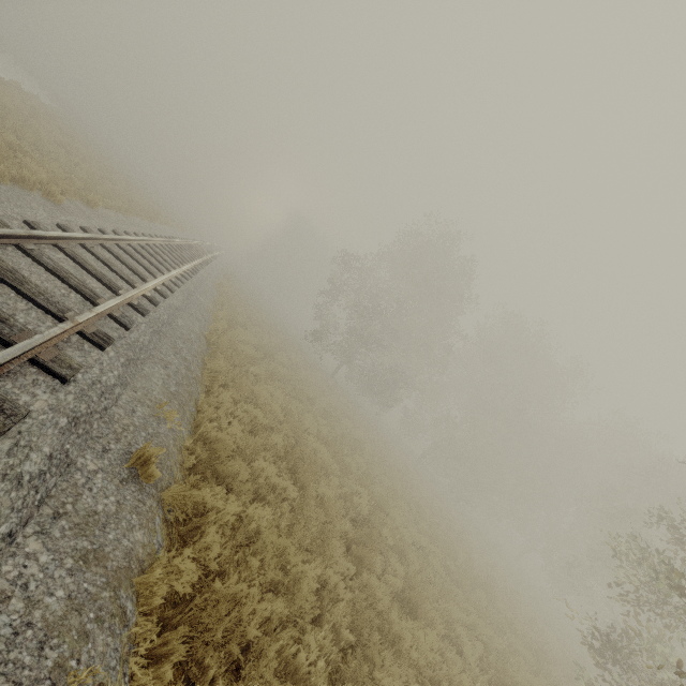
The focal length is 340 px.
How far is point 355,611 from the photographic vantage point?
5422 mm

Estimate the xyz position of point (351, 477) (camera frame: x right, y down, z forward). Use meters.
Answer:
(0.27, 4.56, 11.63)

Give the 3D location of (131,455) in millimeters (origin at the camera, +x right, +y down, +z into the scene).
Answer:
(-2454, 1299, 3977)

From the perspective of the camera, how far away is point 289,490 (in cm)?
662

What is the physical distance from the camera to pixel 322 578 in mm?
5523

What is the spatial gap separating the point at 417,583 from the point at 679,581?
4986 millimetres

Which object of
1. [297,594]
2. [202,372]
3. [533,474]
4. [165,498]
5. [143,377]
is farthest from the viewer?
[533,474]

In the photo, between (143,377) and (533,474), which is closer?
(143,377)

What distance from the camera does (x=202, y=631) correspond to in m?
3.26

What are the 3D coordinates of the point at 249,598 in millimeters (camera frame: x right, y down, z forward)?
(-975, 2657, 3564)

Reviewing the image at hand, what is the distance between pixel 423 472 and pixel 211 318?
2749 centimetres

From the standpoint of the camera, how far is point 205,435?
20.5 ft

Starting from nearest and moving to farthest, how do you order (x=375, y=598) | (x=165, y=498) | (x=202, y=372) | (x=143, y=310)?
1. (x=165, y=498)
2. (x=375, y=598)
3. (x=143, y=310)
4. (x=202, y=372)

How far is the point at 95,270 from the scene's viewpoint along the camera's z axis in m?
6.91

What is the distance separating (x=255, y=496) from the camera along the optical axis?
6.36 meters

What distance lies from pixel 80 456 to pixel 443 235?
28.5 metres

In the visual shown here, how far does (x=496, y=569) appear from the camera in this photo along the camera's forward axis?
18.9 m

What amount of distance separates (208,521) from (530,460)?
3466 cm

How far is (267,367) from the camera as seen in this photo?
14.2 meters

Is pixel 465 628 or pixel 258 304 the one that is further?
pixel 258 304

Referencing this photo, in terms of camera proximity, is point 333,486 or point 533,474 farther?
point 533,474

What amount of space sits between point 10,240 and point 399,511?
1176cm

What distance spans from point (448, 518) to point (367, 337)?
13.2 meters
